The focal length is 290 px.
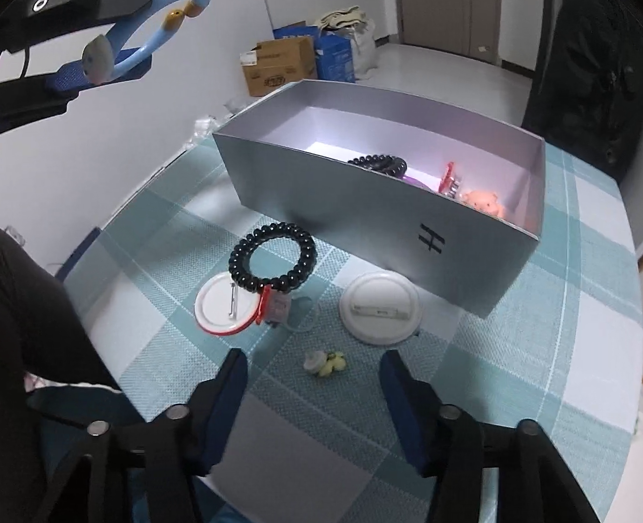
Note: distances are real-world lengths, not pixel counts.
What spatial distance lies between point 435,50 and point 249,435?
2620mm

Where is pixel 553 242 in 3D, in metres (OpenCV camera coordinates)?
(0.161, -0.016, 0.152)

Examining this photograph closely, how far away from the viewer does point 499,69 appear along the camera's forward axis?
1505mm

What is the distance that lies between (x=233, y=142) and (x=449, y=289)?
0.143 metres

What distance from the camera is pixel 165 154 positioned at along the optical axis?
930 mm

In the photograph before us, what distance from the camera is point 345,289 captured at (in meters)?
0.150

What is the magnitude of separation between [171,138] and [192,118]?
0.115 m

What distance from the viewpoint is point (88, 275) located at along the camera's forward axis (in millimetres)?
190

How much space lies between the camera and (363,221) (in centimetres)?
13.8

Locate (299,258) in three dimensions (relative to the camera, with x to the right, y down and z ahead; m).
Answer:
(-0.013, -0.002, 0.170)

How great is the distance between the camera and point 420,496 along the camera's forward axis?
86mm

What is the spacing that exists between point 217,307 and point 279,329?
0.130 ft

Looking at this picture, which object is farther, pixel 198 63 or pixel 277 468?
pixel 198 63

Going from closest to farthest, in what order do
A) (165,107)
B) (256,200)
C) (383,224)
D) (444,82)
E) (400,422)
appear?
(400,422), (383,224), (256,200), (165,107), (444,82)

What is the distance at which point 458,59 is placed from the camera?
5.260 feet

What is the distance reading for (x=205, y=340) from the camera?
0.144 metres

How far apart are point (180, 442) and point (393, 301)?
0.379ft

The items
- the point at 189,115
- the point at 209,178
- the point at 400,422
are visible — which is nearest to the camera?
the point at 400,422

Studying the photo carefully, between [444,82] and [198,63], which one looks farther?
[444,82]

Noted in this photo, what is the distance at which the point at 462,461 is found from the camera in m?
0.050

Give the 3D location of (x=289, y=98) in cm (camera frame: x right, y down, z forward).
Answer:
(-2.4, -12.6, 19.6)

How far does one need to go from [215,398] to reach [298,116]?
0.690 ft
